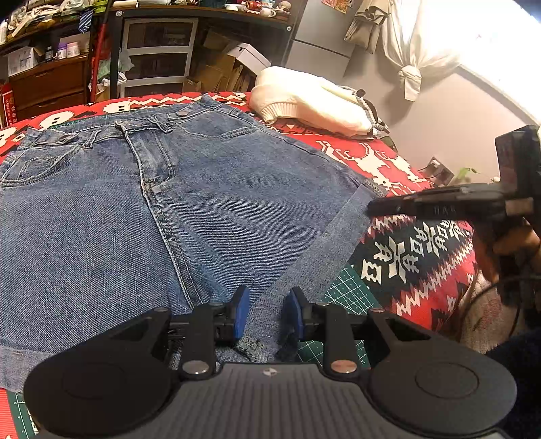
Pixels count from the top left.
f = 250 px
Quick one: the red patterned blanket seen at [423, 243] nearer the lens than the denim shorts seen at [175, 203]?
no

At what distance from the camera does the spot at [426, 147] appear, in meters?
1.229

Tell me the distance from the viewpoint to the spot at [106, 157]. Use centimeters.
21.9

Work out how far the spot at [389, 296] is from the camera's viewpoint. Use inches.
8.2

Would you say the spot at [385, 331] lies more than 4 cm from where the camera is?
yes

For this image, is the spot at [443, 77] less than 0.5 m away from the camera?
no

